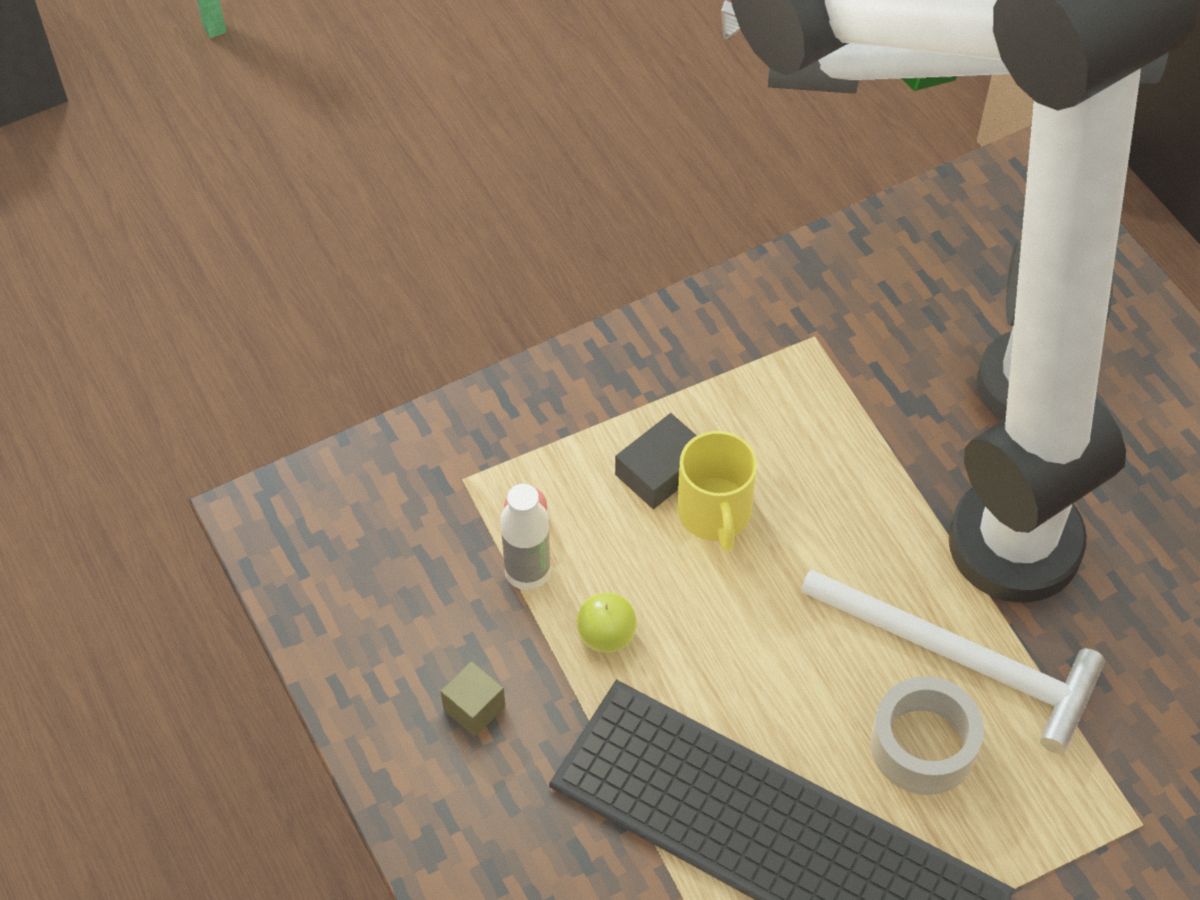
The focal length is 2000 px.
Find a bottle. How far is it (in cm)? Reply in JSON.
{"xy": [525, 539], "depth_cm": 198.7}
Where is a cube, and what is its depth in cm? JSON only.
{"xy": [473, 698], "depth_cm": 196.0}
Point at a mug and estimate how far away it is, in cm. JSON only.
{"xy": [716, 474], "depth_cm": 213.5}
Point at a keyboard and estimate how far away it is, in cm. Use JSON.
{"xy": [748, 813], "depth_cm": 191.9}
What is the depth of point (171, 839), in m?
2.69
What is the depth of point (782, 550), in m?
2.10
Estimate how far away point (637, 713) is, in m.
1.98
